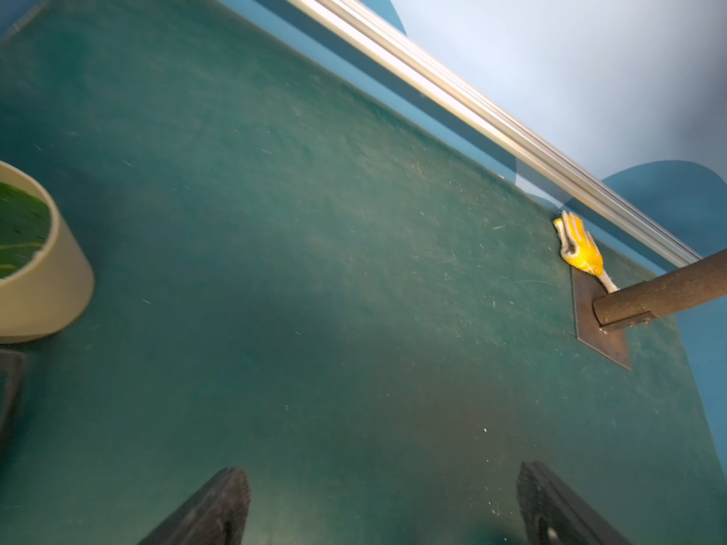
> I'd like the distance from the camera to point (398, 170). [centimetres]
43.2 cm
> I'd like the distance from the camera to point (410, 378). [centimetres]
31.5 cm
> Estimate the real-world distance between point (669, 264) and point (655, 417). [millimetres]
344 mm
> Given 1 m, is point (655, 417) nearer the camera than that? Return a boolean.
true
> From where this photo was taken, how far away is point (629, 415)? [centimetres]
44.6 cm
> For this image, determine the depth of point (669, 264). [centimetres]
63.5 cm
